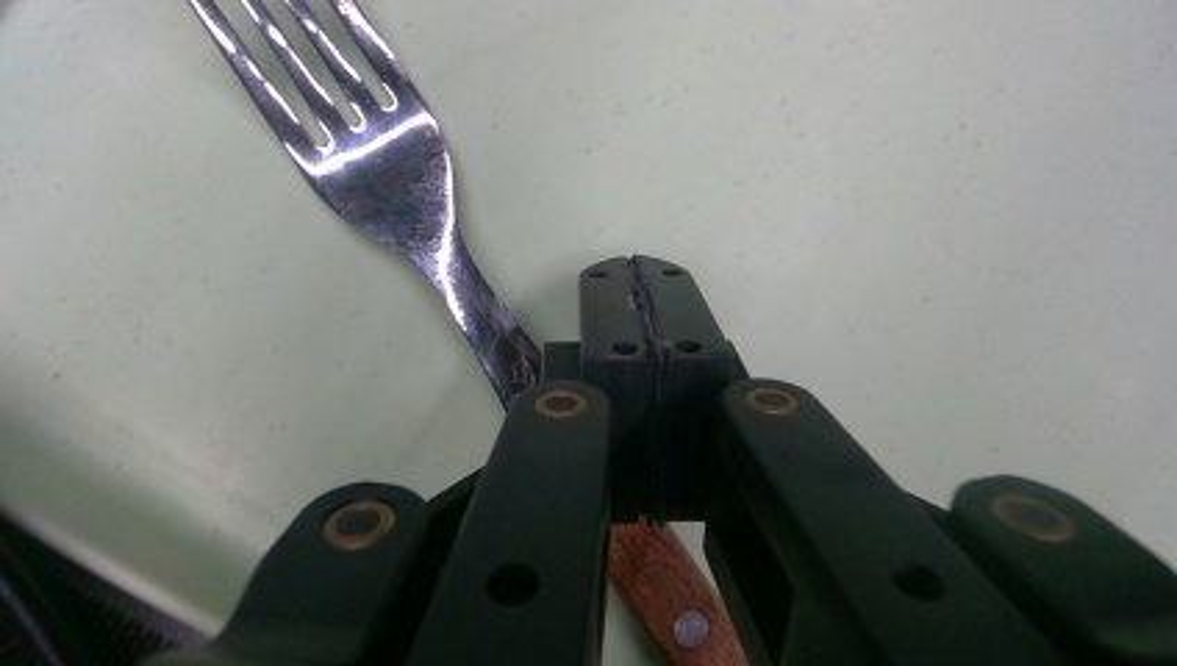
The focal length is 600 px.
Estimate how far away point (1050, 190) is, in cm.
12.2
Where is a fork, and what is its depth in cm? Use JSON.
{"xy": [373, 156], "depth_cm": 10.6}
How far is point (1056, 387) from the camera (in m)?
0.122
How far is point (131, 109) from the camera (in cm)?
10.1
